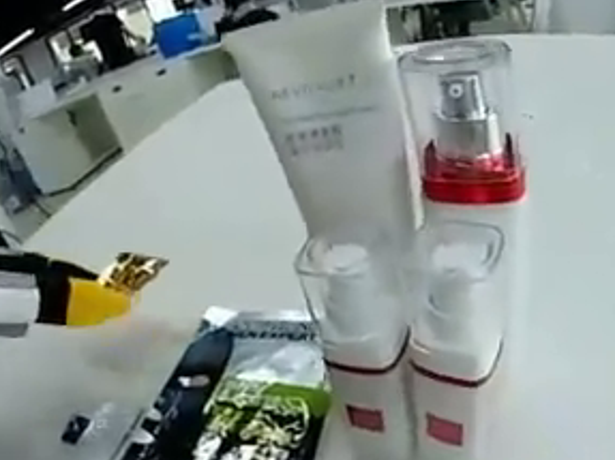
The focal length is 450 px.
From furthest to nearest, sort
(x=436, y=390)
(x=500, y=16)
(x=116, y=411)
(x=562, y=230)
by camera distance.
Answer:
(x=500, y=16) → (x=562, y=230) → (x=116, y=411) → (x=436, y=390)

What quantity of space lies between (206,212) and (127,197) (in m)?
0.198

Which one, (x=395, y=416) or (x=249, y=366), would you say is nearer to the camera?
(x=395, y=416)

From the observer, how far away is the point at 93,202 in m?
0.669

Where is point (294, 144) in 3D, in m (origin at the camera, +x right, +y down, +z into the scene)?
(-0.004, -0.033, 0.174)

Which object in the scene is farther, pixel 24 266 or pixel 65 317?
pixel 24 266

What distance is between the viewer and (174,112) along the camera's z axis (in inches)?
104.76

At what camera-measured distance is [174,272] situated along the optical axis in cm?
40.3

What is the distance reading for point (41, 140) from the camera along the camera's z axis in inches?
127.37

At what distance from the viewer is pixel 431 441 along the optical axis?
0.513ft

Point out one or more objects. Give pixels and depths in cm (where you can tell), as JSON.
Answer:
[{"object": "small clear packet", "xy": [80, 426]}, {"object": "white tube", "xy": [335, 131], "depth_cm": 16.7}, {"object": "red band", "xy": [474, 180]}, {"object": "gold sachet", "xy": [138, 272]}]

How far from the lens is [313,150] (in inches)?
6.80

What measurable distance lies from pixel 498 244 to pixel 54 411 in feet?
1.037

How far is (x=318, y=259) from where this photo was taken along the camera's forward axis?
0.464ft

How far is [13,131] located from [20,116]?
5.47 inches

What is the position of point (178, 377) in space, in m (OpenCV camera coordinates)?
(-0.083, 0.096, 0.277)

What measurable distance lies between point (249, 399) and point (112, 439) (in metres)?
0.097

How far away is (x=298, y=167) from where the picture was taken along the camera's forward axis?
0.179 metres
